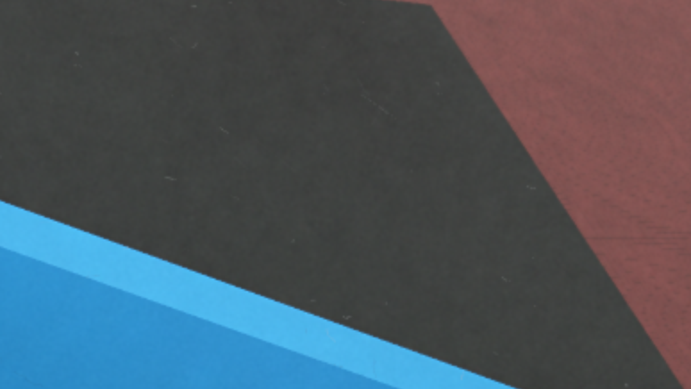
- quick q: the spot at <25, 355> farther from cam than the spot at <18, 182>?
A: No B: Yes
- A: No
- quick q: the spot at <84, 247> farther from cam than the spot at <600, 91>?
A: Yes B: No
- B: No
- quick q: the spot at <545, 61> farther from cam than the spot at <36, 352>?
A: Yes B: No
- A: Yes
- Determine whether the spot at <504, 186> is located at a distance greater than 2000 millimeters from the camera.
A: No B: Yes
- A: No
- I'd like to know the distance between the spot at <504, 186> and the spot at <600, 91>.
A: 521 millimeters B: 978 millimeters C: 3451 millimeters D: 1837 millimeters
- D: 1837 millimeters
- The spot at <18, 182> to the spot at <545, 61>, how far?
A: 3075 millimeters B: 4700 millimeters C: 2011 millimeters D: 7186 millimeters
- C: 2011 millimeters
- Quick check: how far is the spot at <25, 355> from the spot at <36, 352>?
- 3 millimeters
